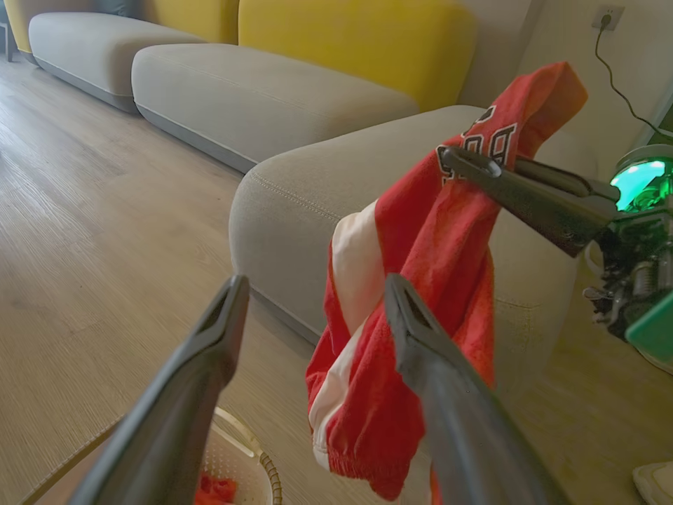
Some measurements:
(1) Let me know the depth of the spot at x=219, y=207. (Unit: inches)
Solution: 43.7 inches.
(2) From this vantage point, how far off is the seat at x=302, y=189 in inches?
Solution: 22.3 inches.
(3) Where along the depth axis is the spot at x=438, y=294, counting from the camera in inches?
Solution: 6.4 inches.
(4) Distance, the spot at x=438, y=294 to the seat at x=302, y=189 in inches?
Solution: 17.2 inches.
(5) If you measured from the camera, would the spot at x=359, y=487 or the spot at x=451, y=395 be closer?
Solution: The spot at x=451, y=395.
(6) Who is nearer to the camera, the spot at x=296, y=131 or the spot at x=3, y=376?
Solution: The spot at x=3, y=376.
